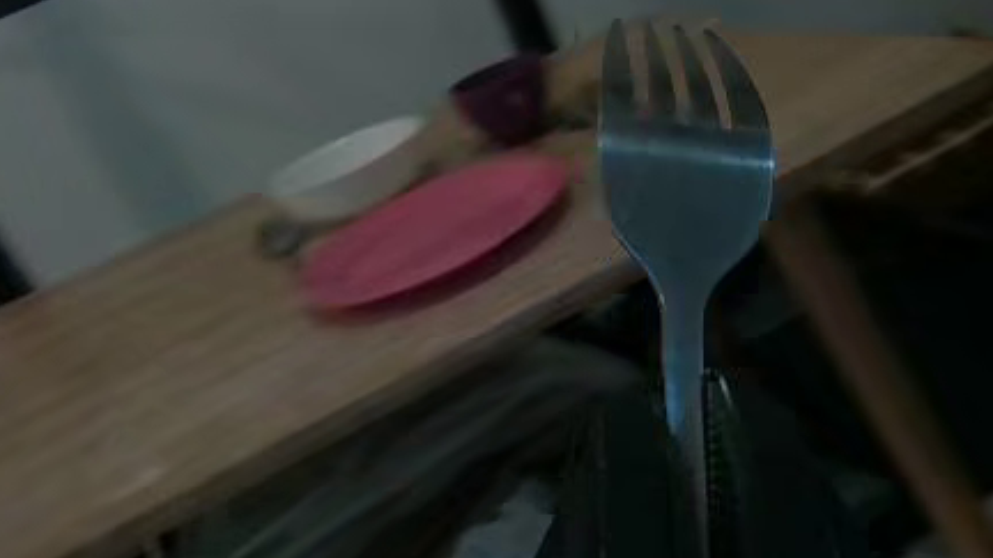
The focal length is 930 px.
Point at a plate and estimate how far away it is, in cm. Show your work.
Pixel: (444, 226)
Endpoints: (309, 295), (564, 168)
Apparent span = √((564 - 309)² + (295 - 168)²) = 285 px
Real span ≈ 20.6 cm
Depth = focal length · real span / apparent span = 930 · 20.6 / 285 = 67.2 cm
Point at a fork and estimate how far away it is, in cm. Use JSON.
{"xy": [683, 166], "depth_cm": 12.5}
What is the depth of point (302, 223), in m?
0.839
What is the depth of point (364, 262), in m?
0.698
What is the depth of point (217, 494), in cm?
51.4
